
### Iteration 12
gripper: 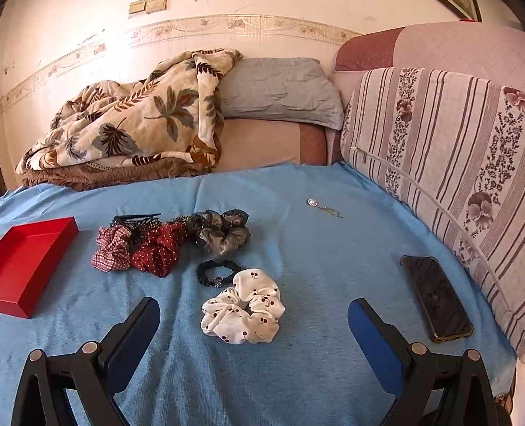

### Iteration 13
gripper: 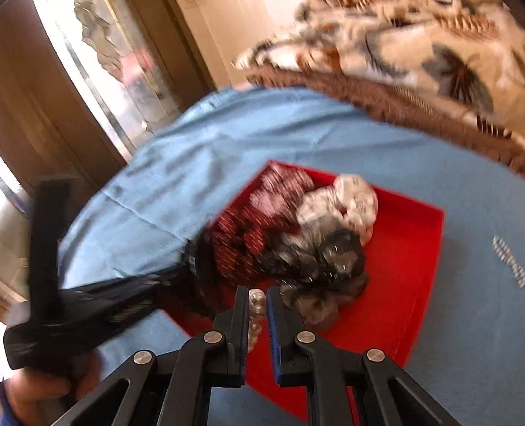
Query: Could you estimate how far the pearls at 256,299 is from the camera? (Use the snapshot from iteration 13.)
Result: approx. 11.8 centimeters
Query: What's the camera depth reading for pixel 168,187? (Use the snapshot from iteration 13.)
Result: approx. 39.5 centimeters
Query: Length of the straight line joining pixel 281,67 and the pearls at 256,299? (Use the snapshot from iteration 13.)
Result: approx. 59.9 centimeters
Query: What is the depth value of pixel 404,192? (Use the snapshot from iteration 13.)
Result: approx. 26.0 centimeters
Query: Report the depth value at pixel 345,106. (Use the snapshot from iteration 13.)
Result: approx. 41.6 centimeters
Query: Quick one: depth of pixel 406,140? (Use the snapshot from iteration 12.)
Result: approx. 39.7 centimeters
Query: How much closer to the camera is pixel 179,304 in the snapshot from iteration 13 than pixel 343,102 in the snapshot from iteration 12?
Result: 45.1 centimeters
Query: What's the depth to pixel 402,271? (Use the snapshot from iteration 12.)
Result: approx. 28.5 centimeters
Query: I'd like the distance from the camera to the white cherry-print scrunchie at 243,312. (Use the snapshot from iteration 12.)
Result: approx. 19.5 centimeters
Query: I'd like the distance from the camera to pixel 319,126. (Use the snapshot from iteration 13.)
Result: approx. 41.1 centimeters
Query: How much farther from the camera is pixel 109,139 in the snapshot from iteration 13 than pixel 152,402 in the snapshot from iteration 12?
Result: 62.3 centimeters
